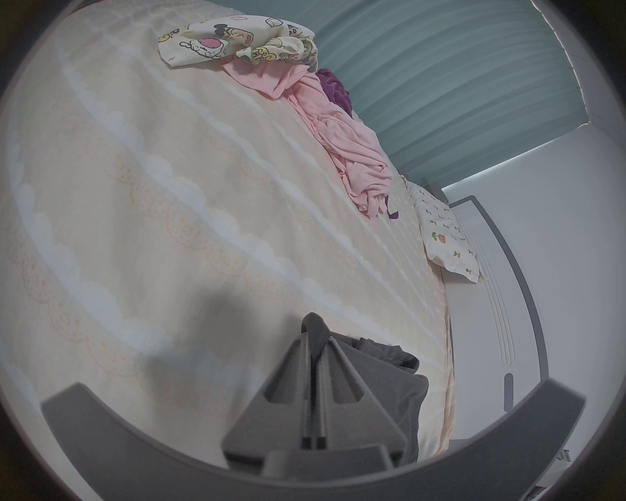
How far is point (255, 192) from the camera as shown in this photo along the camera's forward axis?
128 mm

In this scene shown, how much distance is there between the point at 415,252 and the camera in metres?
0.50

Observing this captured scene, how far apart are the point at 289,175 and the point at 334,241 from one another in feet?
0.28

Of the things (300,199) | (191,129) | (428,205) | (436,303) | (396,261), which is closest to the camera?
(191,129)

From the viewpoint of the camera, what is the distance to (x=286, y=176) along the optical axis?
16.2cm

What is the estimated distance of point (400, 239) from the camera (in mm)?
402

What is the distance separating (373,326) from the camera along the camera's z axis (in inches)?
7.44

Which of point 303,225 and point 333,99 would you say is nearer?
point 303,225

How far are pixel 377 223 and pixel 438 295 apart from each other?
0.62 metres

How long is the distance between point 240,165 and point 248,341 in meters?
0.13

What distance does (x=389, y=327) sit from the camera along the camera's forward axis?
219 millimetres

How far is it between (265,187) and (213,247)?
0.07 meters

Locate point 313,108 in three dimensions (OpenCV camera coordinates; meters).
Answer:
(0.002, -0.246, 0.240)

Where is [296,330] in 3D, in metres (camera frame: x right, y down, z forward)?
(-0.012, 0.058, 0.116)

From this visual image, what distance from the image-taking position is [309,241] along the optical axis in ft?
0.51

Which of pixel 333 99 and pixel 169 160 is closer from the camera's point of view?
pixel 169 160

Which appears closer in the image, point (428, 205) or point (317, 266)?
point (317, 266)

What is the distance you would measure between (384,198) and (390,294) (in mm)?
176

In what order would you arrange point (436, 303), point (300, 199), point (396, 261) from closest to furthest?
point (300, 199) → point (396, 261) → point (436, 303)

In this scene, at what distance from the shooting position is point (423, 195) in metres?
0.91

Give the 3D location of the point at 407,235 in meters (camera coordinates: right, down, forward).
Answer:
(0.297, -0.046, 0.487)

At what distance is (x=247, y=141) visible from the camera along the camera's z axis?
138mm

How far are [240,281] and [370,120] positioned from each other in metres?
1.51
